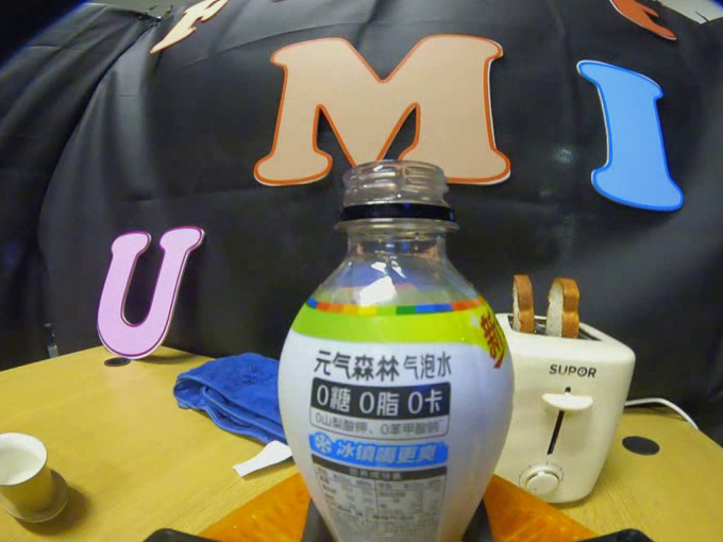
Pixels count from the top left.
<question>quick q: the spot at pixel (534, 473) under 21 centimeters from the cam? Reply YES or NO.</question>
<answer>YES.</answer>
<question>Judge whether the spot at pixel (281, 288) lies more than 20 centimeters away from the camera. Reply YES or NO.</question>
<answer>YES.</answer>
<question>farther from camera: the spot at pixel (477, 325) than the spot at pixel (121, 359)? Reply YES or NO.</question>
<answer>NO.</answer>
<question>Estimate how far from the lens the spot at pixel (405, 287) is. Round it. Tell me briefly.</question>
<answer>Depth: 8 centimeters.</answer>
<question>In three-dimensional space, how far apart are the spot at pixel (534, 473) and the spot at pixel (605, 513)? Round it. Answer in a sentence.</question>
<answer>It's about 5 centimeters.</answer>
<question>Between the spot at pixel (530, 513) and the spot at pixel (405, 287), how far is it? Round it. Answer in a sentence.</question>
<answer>It comes to 9 centimeters.</answer>
